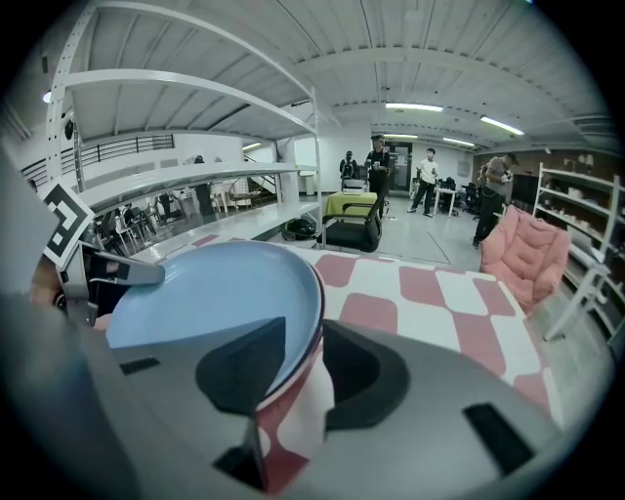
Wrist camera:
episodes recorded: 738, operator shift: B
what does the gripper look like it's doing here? Gripping or handling a plate
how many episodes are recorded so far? 738 episodes
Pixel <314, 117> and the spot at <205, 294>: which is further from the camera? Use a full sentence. As for pixel <314, 117> and the spot at <205, 294>, the farther away is pixel <314, 117>.
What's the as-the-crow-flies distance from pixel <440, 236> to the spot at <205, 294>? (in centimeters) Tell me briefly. Straight-line distance, pixel <440, 236> to the spot at <205, 294>: 314.8 centimetres.
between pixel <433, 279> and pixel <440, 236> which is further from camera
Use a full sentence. Between pixel <440, 236> and pixel <433, 279>, the one that lies farther from the camera is pixel <440, 236>.
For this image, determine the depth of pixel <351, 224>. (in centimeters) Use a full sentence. The distance between the lens and pixel <351, 224> is 135.6 centimetres.
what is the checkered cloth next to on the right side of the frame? It's next to a pink padded chair.
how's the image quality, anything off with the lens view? Fisheye distortion with dark corners, slightly soft
